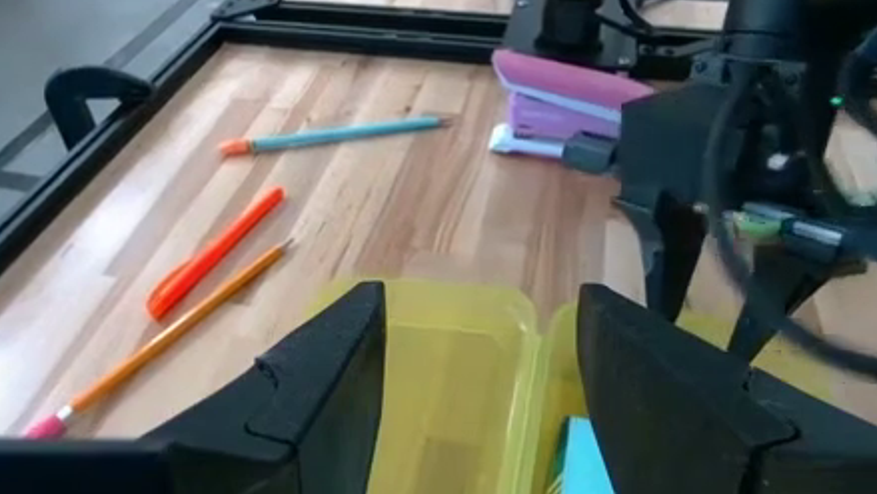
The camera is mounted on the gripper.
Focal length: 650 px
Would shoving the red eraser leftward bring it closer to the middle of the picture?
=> no
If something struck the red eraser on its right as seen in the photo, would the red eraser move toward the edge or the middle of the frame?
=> the edge
